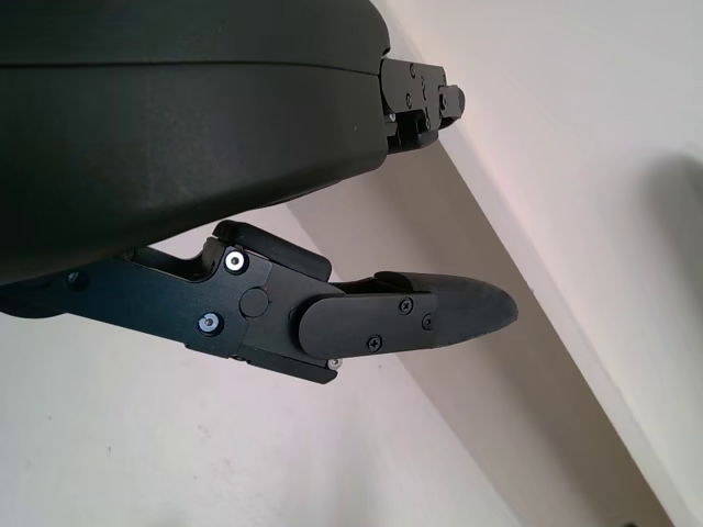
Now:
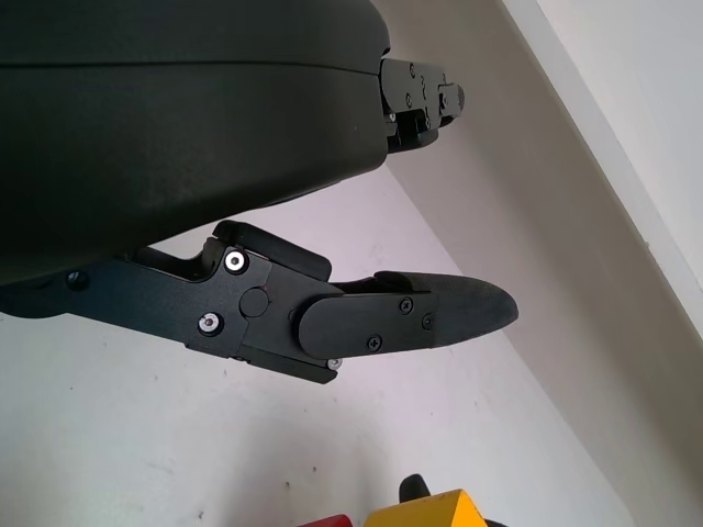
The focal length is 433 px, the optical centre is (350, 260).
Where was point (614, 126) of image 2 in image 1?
[497, 181]
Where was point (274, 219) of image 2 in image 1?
hidden
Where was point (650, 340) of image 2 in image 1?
[539, 370]
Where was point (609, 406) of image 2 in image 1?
[508, 432]
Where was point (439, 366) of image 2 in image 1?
[342, 410]
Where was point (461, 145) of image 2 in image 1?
[367, 194]
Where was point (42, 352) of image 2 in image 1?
out of view
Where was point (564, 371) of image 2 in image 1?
[467, 402]
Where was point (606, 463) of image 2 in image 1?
[508, 486]
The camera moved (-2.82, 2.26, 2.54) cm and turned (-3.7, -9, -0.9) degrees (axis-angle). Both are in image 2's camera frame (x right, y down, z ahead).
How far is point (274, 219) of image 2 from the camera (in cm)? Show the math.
Same point in image 1: hidden, so can't triangulate
Estimated depth ~ 34.4 cm
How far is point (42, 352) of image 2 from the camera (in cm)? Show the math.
Same point in image 1: out of view, so can't triangulate
Estimated depth ~ 17.8 cm
